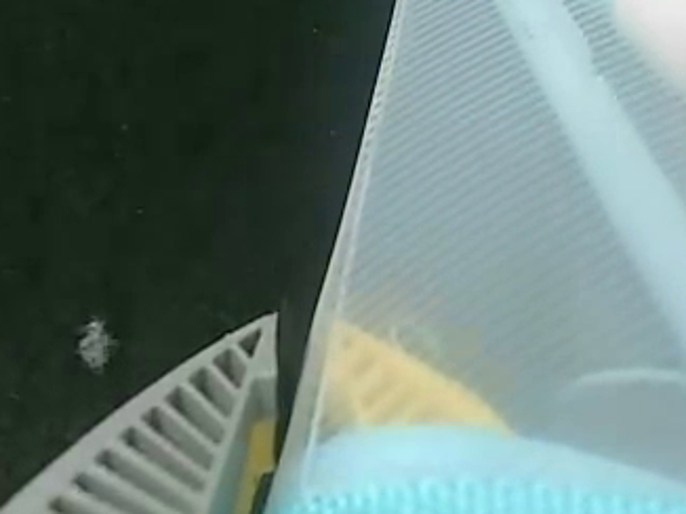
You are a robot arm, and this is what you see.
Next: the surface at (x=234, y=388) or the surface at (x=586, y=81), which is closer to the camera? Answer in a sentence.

Of the surface at (x=234, y=388) and the surface at (x=586, y=81), the one in front from the camera's view is the surface at (x=234, y=388).

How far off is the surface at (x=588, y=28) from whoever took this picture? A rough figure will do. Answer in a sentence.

Measured from the camera, the surface at (x=588, y=28) is 22 cm away.

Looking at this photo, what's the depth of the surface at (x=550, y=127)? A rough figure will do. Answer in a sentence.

The surface at (x=550, y=127) has a depth from the camera of 22 cm.

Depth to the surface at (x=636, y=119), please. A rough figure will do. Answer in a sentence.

The surface at (x=636, y=119) appears at a camera distance of 22 cm.

